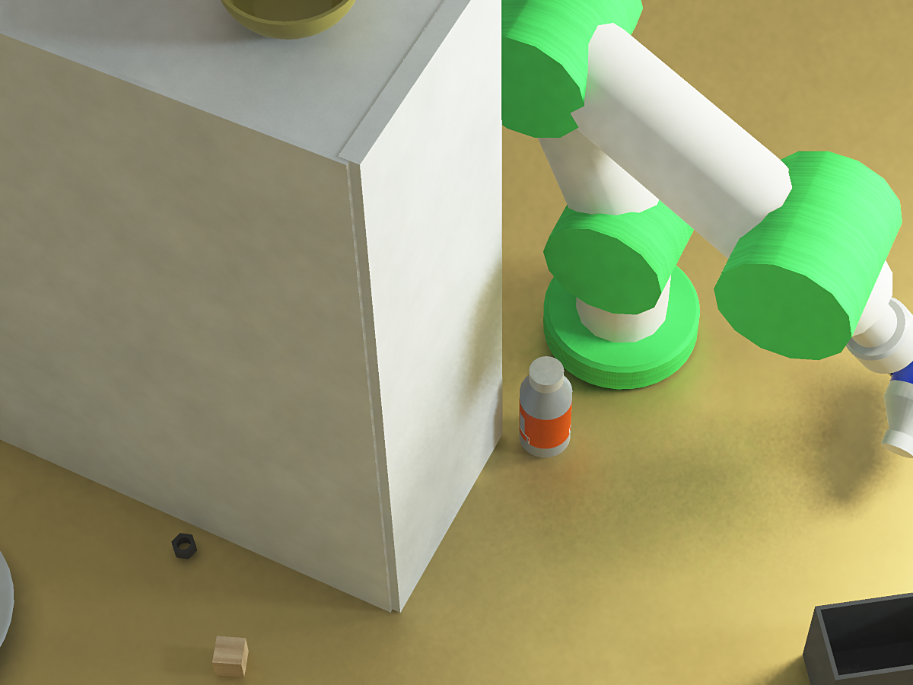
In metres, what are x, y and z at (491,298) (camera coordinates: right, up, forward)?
(0.029, 0.035, 1.691)

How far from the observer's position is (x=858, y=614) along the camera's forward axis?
67.17 inches

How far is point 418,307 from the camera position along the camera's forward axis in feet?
4.983

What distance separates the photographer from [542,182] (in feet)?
6.748

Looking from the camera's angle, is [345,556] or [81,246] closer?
[81,246]

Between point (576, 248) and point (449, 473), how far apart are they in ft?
0.721

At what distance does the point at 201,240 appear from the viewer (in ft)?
4.767

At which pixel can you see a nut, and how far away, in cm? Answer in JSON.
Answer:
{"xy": [181, 540], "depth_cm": 183.0}

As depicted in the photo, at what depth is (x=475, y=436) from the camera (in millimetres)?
1807

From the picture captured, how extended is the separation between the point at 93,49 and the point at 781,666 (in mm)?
794

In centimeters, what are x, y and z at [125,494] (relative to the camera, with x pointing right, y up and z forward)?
(-29.4, -13.5, 186.1)

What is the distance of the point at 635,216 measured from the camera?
176.4 centimetres

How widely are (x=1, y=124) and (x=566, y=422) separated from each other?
0.608 m

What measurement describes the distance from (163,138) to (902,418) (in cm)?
73.8

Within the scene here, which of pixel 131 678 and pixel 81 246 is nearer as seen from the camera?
pixel 81 246

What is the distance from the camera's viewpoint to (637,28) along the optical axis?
2171 millimetres

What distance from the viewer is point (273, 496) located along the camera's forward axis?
1721mm

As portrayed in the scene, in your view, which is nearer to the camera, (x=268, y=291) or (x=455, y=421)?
(x=268, y=291)
